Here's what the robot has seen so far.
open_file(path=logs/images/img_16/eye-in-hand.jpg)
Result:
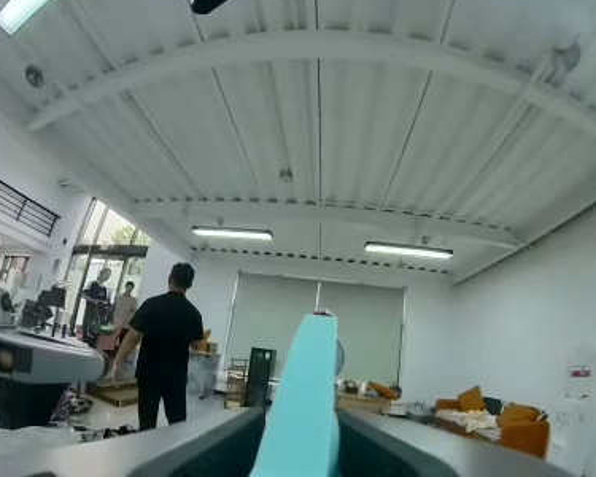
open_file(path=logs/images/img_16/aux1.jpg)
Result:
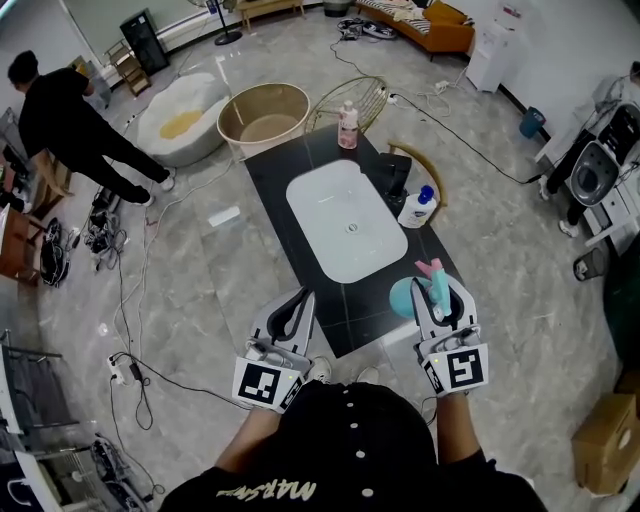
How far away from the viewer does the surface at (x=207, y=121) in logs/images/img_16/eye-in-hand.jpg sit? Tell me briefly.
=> 2.00 meters or so.
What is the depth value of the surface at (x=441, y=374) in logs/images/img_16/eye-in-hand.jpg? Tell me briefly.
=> Looks like 3.43 meters.
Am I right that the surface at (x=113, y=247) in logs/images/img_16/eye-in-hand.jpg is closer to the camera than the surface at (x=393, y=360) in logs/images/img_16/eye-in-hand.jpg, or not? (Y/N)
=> N.
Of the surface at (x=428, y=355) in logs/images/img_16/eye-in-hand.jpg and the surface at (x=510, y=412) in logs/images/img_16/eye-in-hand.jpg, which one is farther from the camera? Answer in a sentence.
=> My answer is the surface at (x=428, y=355) in logs/images/img_16/eye-in-hand.jpg.
